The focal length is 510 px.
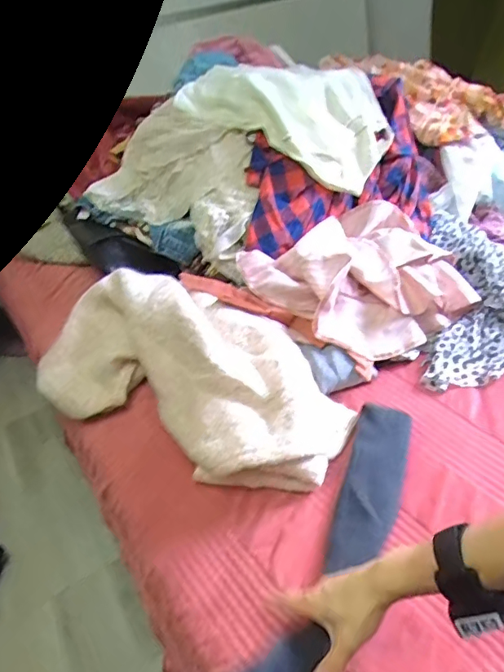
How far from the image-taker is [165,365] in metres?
0.819

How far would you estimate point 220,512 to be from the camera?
2.300 ft

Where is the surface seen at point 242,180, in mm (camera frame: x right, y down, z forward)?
(-19, -309, 1024)

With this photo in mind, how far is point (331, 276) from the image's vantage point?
0.851 metres

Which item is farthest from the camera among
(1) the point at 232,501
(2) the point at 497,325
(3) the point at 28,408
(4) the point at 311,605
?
(3) the point at 28,408

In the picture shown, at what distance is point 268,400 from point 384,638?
313 millimetres

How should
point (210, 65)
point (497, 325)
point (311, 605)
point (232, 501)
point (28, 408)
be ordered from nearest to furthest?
point (311, 605) → point (232, 501) → point (497, 325) → point (210, 65) → point (28, 408)

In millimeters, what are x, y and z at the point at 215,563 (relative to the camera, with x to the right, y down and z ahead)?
(-46, 291, 659)

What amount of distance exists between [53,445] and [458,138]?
1.255 meters

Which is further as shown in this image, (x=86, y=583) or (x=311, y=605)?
(x=86, y=583)

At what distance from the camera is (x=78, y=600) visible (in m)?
1.045

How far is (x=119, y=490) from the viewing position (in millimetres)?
766

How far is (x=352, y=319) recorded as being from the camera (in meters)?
0.870

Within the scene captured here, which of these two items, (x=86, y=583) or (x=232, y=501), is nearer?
(x=232, y=501)

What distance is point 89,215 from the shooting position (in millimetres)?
1101

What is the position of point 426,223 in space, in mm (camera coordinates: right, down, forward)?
(345, -224, 1022)

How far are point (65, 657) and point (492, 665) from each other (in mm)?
797

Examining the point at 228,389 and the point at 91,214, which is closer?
the point at 228,389

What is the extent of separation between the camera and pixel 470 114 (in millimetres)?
1114

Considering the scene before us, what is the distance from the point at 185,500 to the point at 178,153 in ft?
2.311

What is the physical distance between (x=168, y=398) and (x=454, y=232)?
0.617m

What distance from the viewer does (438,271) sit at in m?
0.899

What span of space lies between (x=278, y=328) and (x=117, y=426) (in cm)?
31.0
